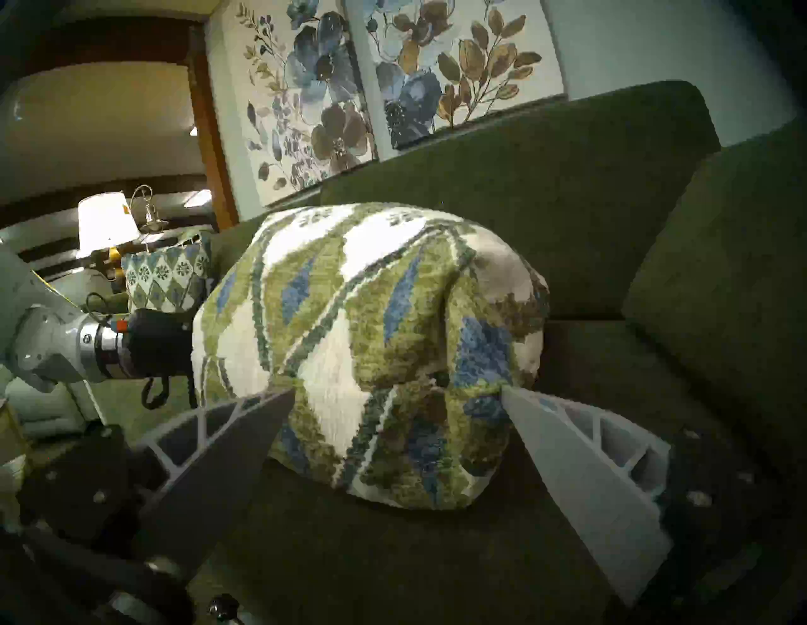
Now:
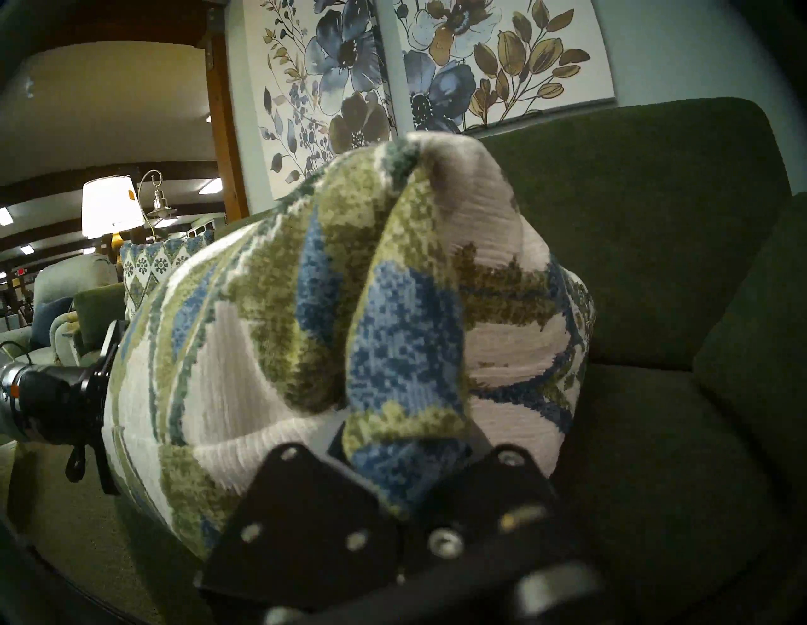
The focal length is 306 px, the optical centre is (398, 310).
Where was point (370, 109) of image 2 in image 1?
[348, 118]
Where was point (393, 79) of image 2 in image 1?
[368, 89]
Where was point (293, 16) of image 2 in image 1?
[271, 32]
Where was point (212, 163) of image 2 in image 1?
[199, 176]
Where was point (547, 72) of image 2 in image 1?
[504, 75]
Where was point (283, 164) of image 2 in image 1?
[270, 173]
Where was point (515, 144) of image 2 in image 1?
[472, 143]
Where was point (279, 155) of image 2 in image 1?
[265, 164]
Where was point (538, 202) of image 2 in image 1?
[491, 191]
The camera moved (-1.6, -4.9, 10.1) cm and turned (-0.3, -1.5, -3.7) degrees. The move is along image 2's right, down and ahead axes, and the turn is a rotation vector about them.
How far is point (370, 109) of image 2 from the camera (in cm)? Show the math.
In image 1: (348, 118)
Lens distortion: too large to triangulate
Depth by eye ≈ 107.0 cm
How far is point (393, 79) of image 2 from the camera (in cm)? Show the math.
In image 1: (368, 89)
Lens distortion: too large to triangulate
Depth by eye ≈ 100.9 cm
